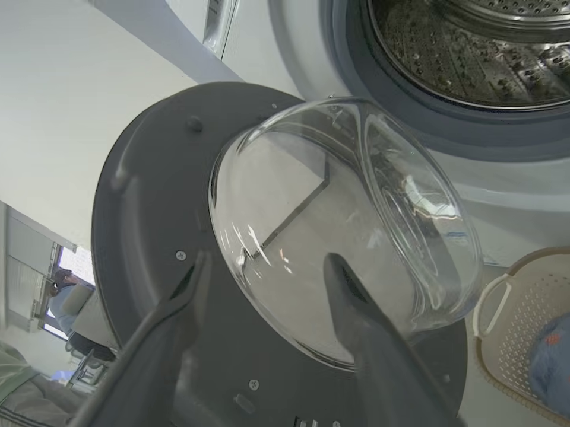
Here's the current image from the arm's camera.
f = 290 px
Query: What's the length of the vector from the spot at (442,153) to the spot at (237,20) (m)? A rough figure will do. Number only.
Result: 0.33
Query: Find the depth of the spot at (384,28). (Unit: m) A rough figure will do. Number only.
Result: 0.37
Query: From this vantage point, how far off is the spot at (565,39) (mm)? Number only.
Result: 289
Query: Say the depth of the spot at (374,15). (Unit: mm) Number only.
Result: 355
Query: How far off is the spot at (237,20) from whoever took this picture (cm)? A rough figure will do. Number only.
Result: 39
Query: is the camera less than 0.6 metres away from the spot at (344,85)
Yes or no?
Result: yes
